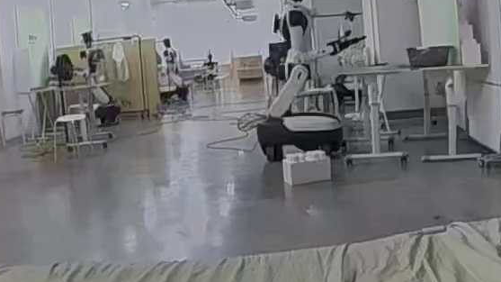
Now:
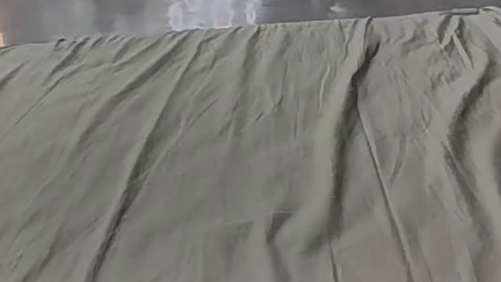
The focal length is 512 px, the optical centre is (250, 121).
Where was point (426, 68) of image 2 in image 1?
out of view
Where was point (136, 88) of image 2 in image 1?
out of view
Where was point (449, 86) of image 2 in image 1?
out of view
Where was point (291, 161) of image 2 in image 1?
out of view
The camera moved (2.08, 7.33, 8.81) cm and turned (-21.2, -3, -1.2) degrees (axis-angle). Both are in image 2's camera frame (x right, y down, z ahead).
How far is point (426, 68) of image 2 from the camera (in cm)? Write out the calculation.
Match in image 1: out of view, so can't triangulate
Estimated depth ≈ 71.7 cm
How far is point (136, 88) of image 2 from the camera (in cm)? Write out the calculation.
Match in image 1: out of view, so can't triangulate
Estimated depth ≈ 74.3 cm
